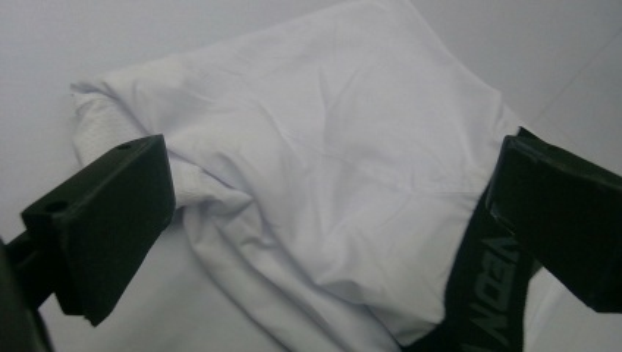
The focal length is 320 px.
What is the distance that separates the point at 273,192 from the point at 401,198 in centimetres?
7.0

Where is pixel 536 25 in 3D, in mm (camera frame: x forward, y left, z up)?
(287, -205, 137)

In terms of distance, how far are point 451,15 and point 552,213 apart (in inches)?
9.85

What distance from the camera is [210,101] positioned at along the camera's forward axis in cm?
17.1

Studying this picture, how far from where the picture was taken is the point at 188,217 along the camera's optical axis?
146 millimetres

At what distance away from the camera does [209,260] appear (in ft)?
0.481

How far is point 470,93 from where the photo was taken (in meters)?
0.223

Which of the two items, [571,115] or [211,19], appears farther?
[571,115]

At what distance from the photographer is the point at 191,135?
0.154 meters

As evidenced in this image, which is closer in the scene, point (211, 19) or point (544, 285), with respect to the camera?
point (544, 285)

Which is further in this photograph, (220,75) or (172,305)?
(220,75)

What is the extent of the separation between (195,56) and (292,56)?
0.200ft

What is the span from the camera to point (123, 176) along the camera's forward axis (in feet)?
0.216

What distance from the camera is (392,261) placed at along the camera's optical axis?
14.8 cm

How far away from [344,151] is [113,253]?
0.131 metres

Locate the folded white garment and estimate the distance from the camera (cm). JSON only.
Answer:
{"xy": [330, 169], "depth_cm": 17.0}

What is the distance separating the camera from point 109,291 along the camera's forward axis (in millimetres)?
63

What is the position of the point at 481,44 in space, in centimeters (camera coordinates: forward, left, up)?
(25.7, -13.9, 10.7)
